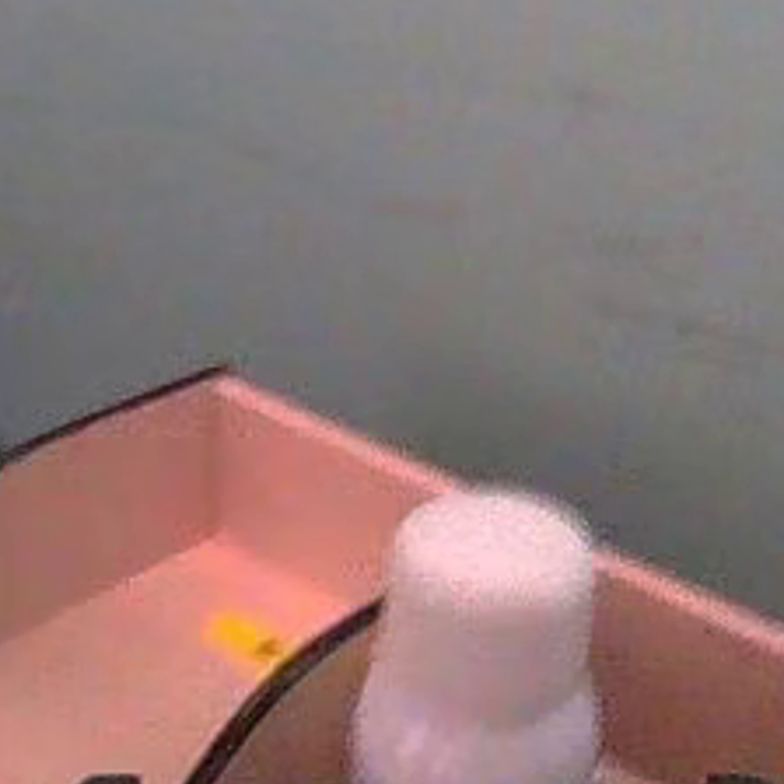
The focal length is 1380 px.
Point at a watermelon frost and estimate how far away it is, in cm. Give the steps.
Position in the image: (463, 750)
Endpoints: (347, 762), (595, 769)
Size in pixels = √((595 − 347)² + (769 − 762)²) = 248 px
Actual size ≈ 4.5 cm
Depth = focal length × actual size / size in pixels = 1380 × 4.5 / 248 = 25.0 cm
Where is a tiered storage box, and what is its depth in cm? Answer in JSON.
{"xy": [54, 698], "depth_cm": 35.7}
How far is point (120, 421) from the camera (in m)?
0.385
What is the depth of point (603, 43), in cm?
37.9
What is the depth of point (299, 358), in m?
0.501
